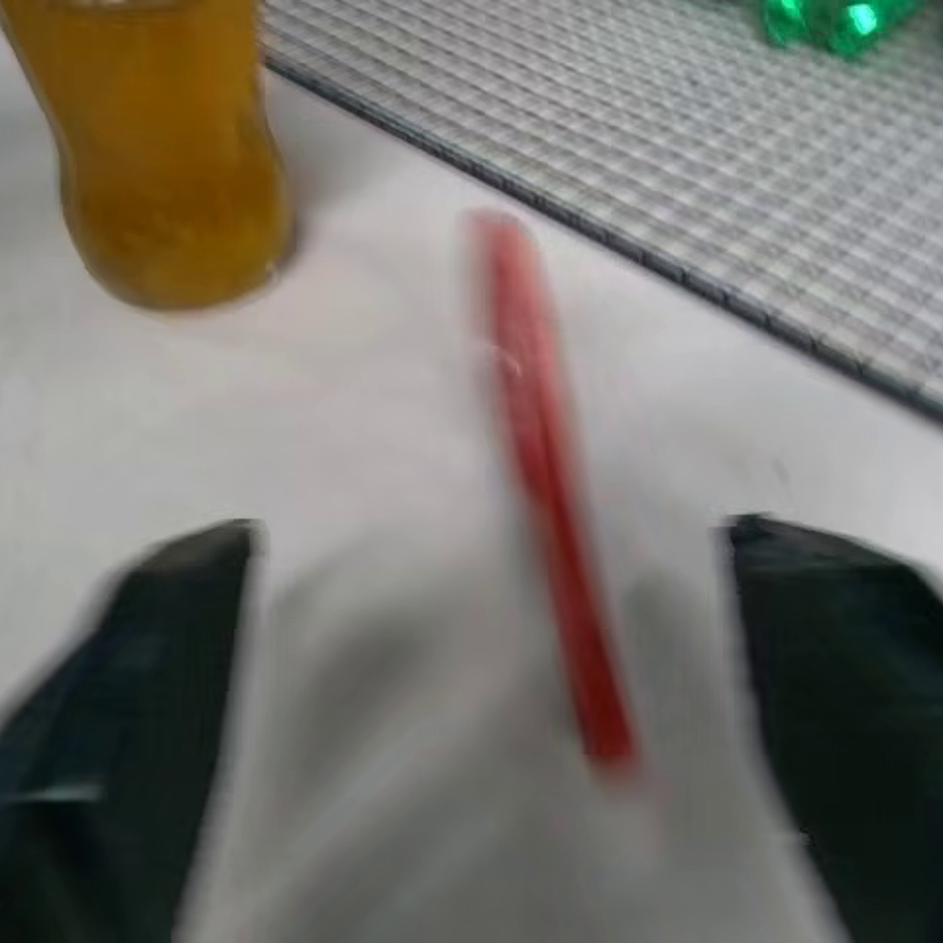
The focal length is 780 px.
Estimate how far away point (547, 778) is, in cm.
12.2
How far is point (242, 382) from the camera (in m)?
0.178
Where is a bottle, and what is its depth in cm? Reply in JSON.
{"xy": [144, 83], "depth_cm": 15.6}
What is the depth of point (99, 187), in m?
0.174
